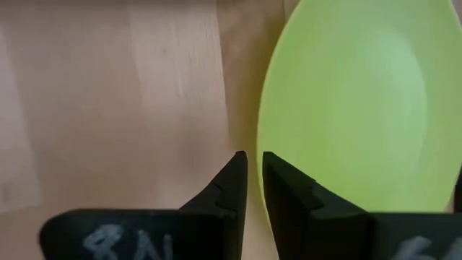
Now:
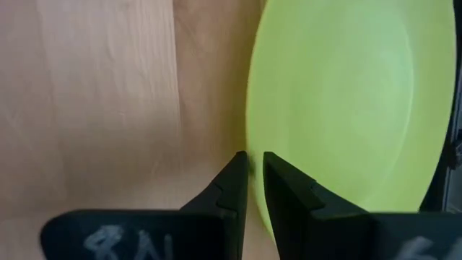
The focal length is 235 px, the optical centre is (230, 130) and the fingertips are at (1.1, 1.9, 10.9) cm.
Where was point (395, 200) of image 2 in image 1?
[420, 199]
